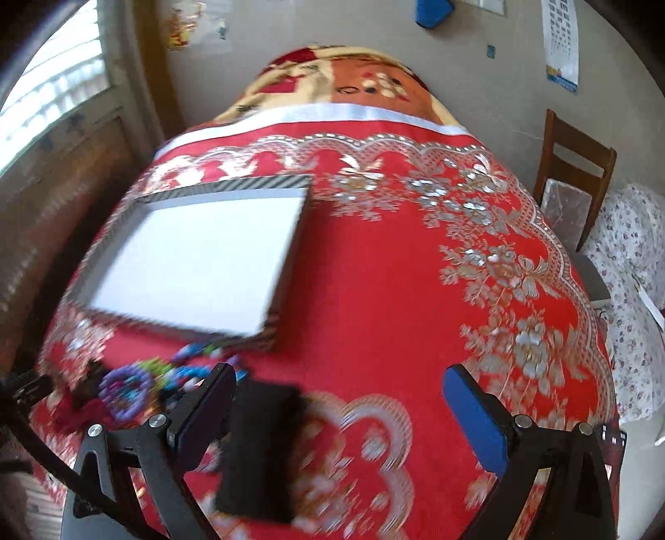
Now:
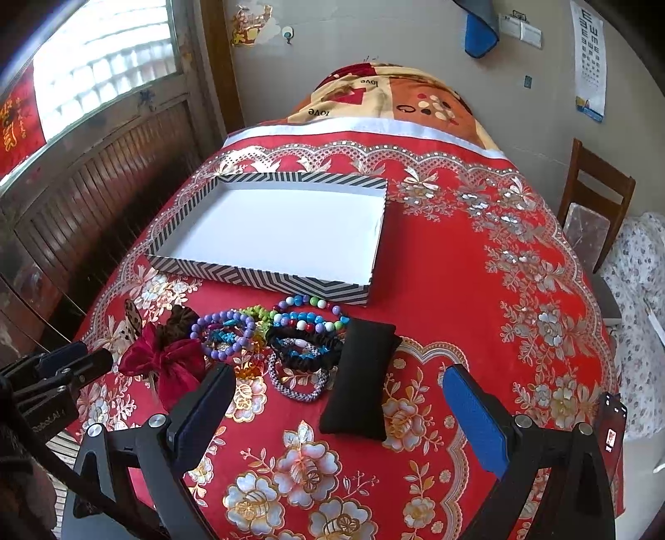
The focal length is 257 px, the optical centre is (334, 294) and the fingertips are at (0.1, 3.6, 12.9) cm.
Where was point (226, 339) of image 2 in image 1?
[129, 399]
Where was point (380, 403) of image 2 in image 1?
[285, 482]
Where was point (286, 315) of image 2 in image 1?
[180, 370]
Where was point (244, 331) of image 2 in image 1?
[143, 390]
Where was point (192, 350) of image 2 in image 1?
[100, 411]
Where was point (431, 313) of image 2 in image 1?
[358, 355]
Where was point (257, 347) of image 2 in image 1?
[156, 407]
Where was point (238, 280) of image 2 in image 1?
[139, 327]
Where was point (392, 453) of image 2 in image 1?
[307, 534]
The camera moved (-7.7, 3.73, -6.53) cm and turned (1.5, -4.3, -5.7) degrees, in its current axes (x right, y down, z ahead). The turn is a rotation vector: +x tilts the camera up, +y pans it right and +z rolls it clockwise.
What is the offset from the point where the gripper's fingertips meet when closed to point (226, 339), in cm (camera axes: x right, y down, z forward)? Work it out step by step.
In image 1: (129, 399)
Lens distortion: too large to triangulate
Depth by eye ≈ 24.7 cm
Right of the camera ≈ -11.2 cm
Down from the camera ≈ 4.7 cm
Offset = (right, down, depth) - fingertips = (-11.2, 4.7, 24.7) - (0.1, 3.6, 12.9) = (-11.3, 1.1, 11.8) cm
Would closing now pinch that exact spot? no
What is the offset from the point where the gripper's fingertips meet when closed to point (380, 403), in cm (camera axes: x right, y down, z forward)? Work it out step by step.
In image 1: (285, 482)
Lens distortion: too large to triangulate
Depth by eye ≈ 19.3 cm
Right of the camera ≈ 3.7 cm
Down from the camera ≈ 8.9 cm
Offset = (right, down, depth) - fingertips = (3.7, 8.9, 19.3) - (0.1, 3.6, 12.9) = (3.6, 5.3, 6.4) cm
Would closing now pinch that exact spot? no
